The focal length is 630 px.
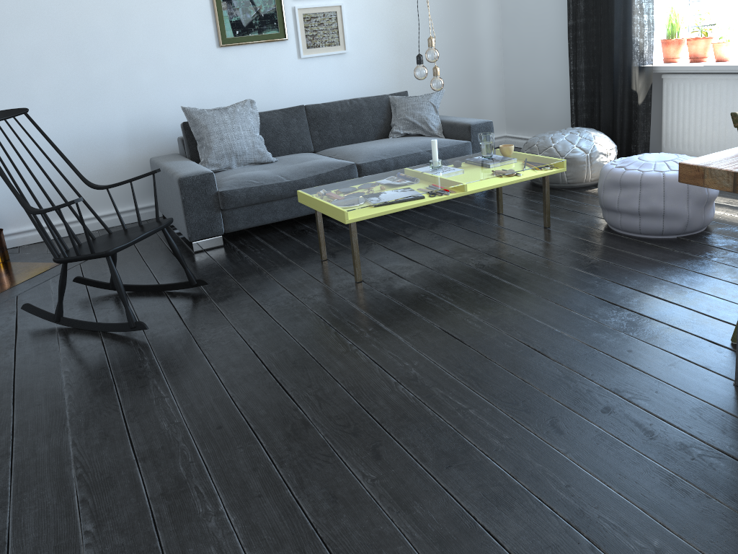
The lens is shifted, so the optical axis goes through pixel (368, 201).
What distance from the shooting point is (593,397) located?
202cm

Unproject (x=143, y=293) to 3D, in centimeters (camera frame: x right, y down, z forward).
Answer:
(-118, 48, 331)

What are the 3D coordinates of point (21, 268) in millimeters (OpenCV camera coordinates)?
(-2150, 417, 3931)

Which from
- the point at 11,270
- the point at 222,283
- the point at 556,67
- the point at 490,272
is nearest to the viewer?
the point at 490,272

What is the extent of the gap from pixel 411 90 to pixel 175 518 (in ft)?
15.0

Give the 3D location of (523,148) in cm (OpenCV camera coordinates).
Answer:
(115, -39, 473)

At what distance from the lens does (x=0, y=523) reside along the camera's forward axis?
5.64 ft

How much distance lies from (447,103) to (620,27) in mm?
1726

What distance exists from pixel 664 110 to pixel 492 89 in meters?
1.80

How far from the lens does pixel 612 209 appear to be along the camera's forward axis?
347 cm

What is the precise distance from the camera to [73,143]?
14.8 ft

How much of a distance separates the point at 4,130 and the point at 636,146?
14.9 ft

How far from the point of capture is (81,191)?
4596 mm

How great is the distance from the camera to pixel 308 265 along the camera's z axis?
349 centimetres

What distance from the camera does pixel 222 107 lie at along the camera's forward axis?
455 centimetres

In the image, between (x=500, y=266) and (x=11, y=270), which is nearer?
(x=500, y=266)

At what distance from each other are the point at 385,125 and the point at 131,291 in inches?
99.7

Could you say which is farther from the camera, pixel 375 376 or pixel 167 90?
pixel 167 90

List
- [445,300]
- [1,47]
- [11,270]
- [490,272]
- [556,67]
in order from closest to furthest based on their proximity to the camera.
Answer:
[445,300] < [490,272] < [11,270] < [1,47] < [556,67]

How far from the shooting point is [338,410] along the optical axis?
2.09 m

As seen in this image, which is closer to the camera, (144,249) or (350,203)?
(144,249)

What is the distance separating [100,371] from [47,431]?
39 centimetres

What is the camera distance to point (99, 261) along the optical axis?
3.93 meters
